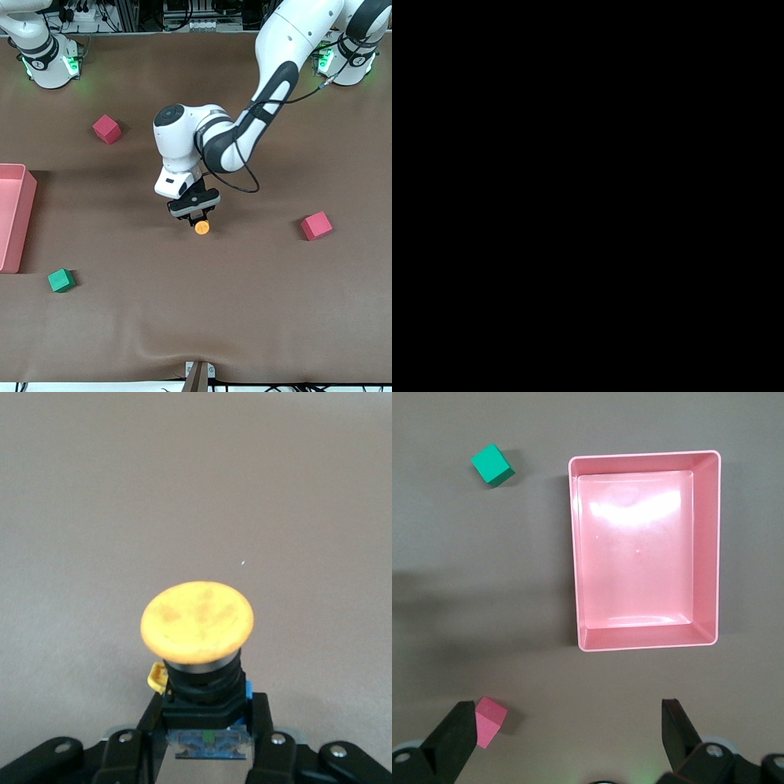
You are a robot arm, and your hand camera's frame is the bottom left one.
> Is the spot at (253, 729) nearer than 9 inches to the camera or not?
yep
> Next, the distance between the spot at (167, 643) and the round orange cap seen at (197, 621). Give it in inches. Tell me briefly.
About 0.5 inches, straight-line.
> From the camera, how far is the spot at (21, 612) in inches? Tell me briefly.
Around 10.6 inches.
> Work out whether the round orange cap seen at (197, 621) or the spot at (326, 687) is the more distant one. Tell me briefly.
Probably the spot at (326, 687).
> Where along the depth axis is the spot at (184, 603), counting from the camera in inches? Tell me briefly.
4.8 inches or so.
